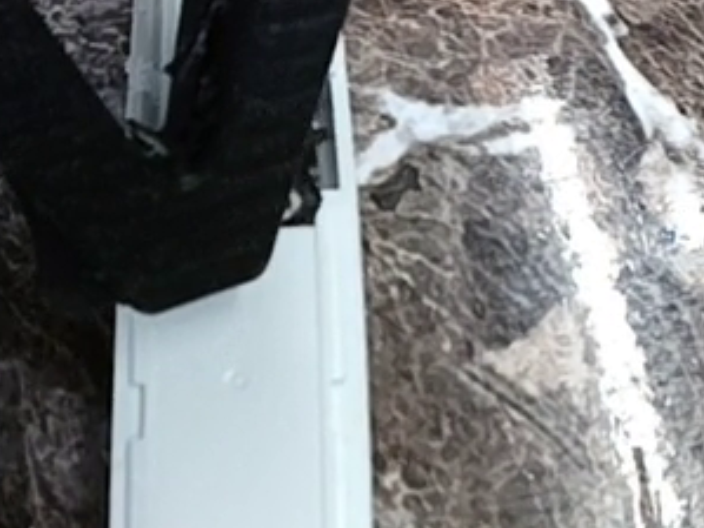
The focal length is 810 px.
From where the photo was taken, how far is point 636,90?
0.419ft

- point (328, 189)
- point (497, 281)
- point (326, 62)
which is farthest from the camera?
point (497, 281)

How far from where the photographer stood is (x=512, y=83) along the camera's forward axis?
128 millimetres

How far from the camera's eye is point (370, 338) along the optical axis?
0.374 feet

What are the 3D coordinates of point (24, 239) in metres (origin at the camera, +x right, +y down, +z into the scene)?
(-0.051, -0.004, 0.118)

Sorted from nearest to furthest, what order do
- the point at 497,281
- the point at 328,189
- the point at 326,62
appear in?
the point at 326,62 < the point at 328,189 < the point at 497,281

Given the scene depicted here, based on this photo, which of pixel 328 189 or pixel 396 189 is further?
pixel 396 189

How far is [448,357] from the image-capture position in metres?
0.11

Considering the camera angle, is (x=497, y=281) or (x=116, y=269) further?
(x=497, y=281)

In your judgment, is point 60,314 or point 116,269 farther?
point 60,314

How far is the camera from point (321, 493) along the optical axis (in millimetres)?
83

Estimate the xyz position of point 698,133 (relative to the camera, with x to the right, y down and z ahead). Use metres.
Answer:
(0.058, -0.021, 0.126)

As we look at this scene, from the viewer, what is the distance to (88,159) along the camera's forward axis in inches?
2.60

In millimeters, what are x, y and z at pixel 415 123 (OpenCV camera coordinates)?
(10, -22, 125)

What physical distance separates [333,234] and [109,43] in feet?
0.21

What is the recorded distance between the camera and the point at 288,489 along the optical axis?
0.08 meters

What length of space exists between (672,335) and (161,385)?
7.5 cm

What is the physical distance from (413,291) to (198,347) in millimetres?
39

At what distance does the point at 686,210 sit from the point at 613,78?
2.5 cm

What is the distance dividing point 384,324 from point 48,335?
0.162ft

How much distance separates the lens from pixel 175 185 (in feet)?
0.24

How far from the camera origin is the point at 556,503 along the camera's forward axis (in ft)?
0.35

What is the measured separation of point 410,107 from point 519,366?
0.04 meters
